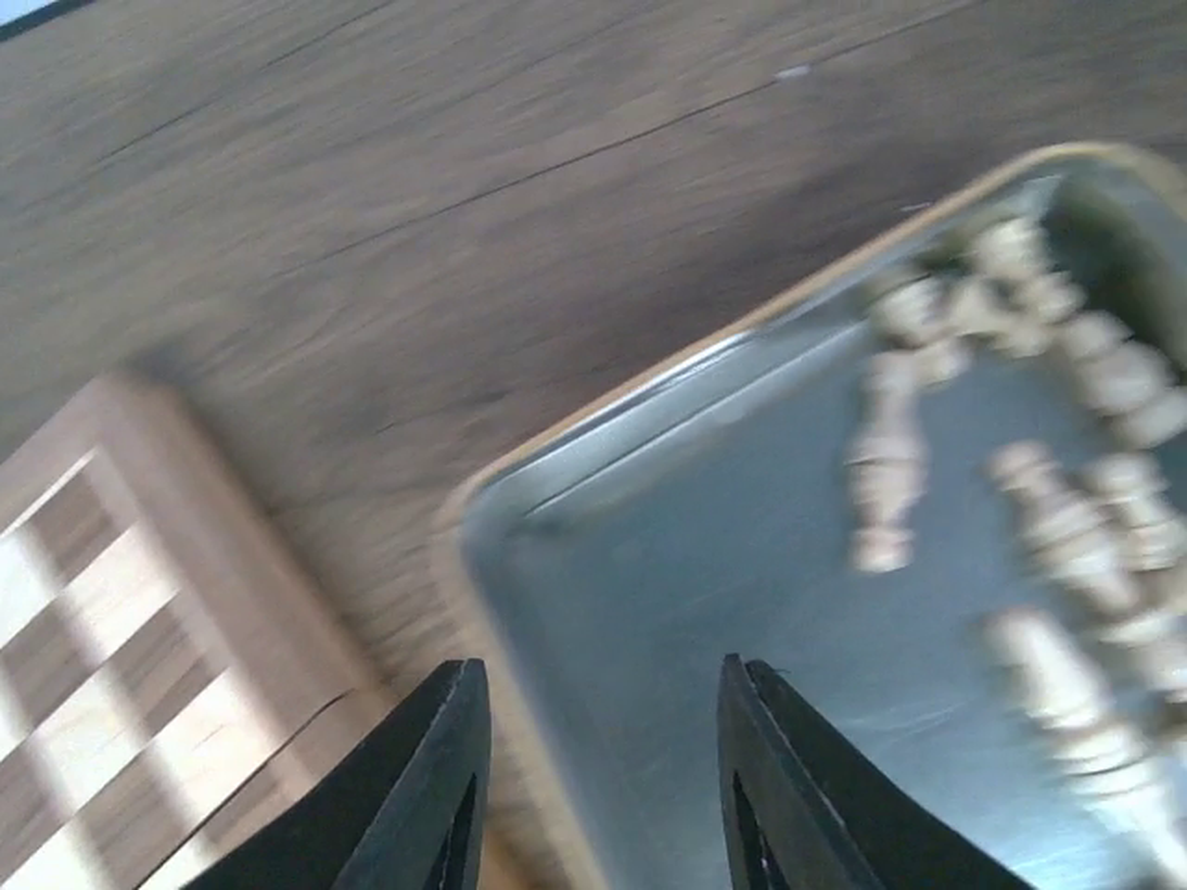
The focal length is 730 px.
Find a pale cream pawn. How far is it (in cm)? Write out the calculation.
Position in the image: (887, 453)
Edge pixels: (886, 353), (886, 570)
Size in the image = 570 - 353 = 217 px
Real size ~ 6.1 cm
Depth = focal length * real size / size in the image = 730 * 6.1 / 217 = 20.5 cm
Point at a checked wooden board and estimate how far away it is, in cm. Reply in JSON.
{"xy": [182, 690], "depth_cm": 21.0}
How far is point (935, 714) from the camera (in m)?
0.188
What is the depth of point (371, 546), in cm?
23.6
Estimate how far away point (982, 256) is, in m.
0.193
